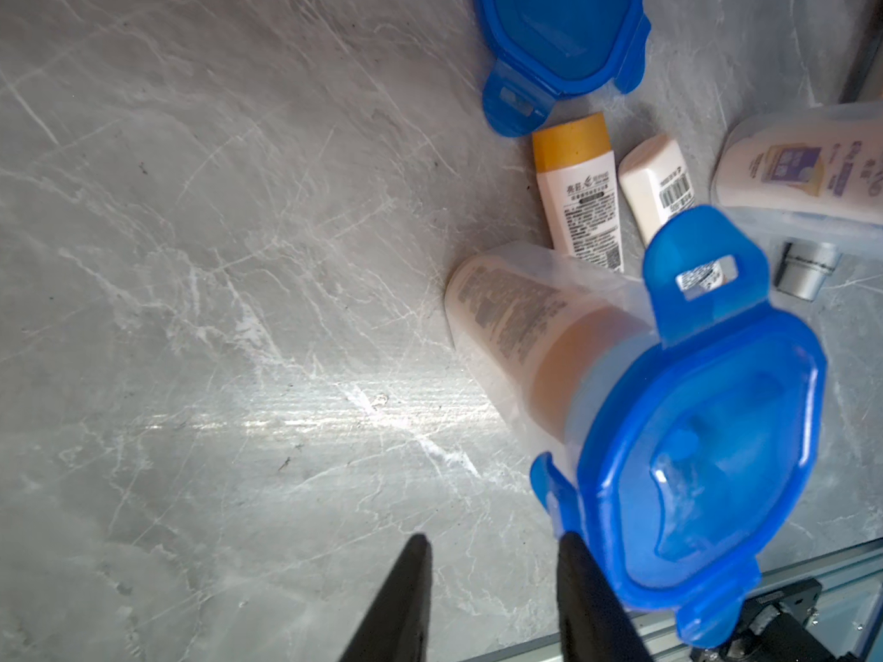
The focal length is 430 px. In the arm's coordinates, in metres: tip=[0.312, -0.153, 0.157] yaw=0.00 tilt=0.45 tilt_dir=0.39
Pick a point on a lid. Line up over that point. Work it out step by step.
Lid: at (564, 21)
Where the gripper would land: (382, 339)
Gap right in the image ≈ 0.093 m
Gap up in the image ≈ 0.140 m
Image right, in the arm's axes = (cos(yaw), sin(yaw)) = (cos(0.00), sin(0.00)) = (1.000, 0.000)
Image up, in the arm's axes = (-sin(yaw), cos(yaw)) = (0.000, 1.000)
Move = gap right × image right + gap up × image up = 0.093 × (1.000, 0.000) + 0.140 × (0.000, 1.000) = (0.093, 0.140) m
Target = tip + move = (0.312, -0.153) + (0.093, 0.140) = (0.405, -0.013) m
Length of the move = √(0.093² + 0.140²) = 0.168 m
Lined up before moving (within 0.02 m)? 0.168 ≥ 0.02, so no
